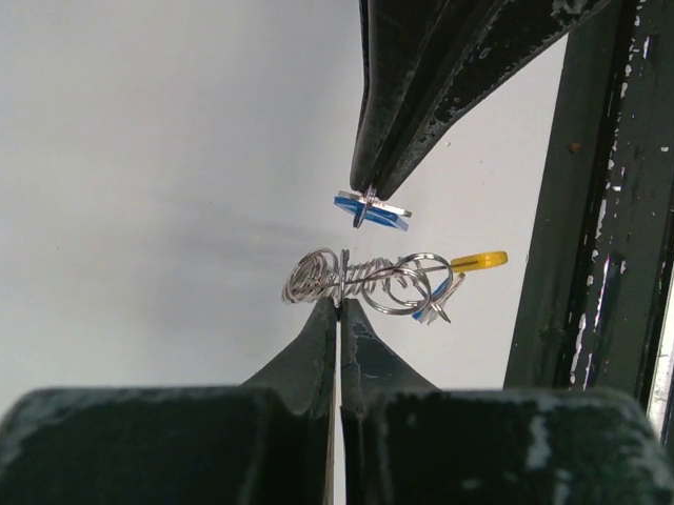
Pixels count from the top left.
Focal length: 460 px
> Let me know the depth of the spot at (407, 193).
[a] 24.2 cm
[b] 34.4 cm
[b] 34.4 cm
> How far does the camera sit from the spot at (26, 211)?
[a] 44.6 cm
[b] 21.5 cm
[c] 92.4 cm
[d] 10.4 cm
[a] 44.6 cm
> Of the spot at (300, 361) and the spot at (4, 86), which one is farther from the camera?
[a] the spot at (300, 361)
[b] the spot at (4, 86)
[b] the spot at (4, 86)
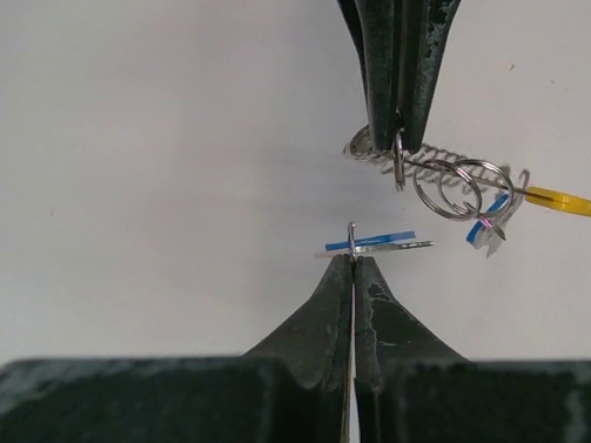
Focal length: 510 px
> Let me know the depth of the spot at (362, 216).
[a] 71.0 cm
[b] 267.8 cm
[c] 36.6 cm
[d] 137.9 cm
[c] 36.6 cm
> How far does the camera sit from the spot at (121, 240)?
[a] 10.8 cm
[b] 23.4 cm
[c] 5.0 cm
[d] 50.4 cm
[d] 50.4 cm
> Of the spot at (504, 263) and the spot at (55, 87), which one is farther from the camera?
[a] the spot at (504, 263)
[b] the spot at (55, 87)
[b] the spot at (55, 87)
